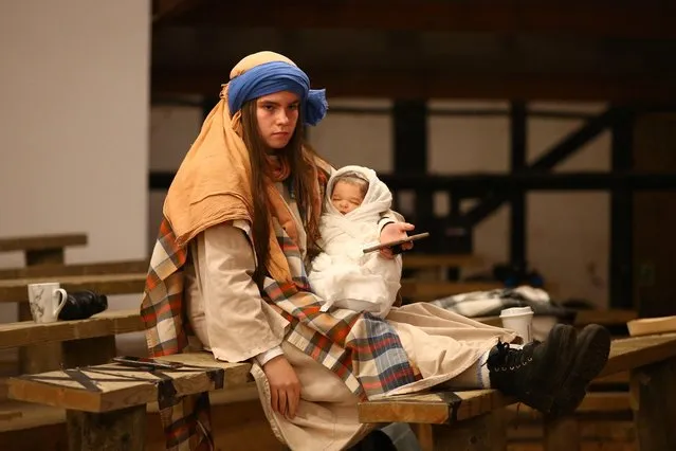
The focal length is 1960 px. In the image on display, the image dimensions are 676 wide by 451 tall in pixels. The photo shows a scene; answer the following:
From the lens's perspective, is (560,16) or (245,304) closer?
(245,304)

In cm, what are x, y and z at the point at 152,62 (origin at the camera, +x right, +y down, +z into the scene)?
(-121, -106, 1279)

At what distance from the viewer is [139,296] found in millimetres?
9328

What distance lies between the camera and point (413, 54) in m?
13.0

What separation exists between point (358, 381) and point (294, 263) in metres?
0.38

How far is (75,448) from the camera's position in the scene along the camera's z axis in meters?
4.53

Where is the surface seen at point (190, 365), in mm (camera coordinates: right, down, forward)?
(-353, 337, 4707)

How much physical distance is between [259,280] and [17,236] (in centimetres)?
420

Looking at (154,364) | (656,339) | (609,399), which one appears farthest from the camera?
(609,399)

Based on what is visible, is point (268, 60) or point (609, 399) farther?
point (609, 399)

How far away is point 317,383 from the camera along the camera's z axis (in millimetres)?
4947

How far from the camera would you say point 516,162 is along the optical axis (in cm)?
1363

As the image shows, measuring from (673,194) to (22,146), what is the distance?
6.41 m

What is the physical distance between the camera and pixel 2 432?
548 cm

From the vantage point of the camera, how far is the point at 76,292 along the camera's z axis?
5.65 meters

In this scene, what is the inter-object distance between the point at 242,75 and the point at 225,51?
7635mm

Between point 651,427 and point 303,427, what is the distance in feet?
6.16

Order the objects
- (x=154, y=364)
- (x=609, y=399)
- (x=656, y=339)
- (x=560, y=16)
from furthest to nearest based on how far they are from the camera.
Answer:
(x=560, y=16) > (x=609, y=399) > (x=656, y=339) > (x=154, y=364)

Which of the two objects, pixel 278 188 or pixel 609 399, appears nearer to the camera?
pixel 278 188

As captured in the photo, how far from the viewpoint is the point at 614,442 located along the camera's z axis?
319 inches

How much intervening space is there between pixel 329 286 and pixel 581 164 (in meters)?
9.20

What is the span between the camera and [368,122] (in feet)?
45.0

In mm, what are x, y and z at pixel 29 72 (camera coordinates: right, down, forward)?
(-1429, -707, 9070)
